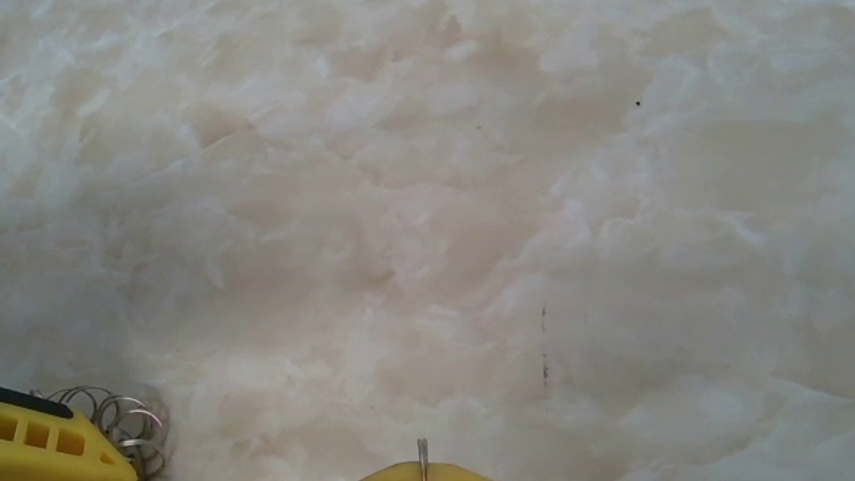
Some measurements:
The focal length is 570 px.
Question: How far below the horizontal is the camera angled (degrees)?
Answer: 58

